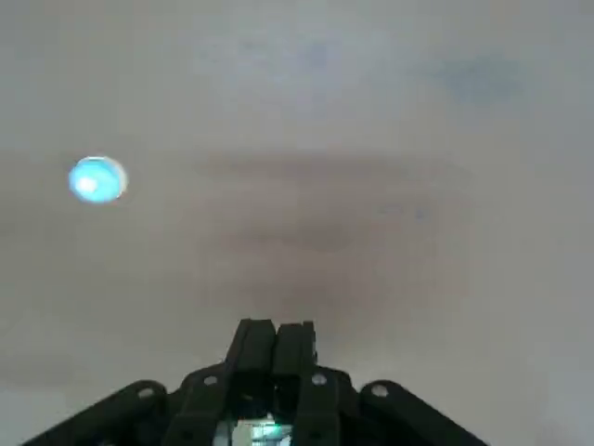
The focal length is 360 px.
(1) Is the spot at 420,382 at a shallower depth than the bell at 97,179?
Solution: no
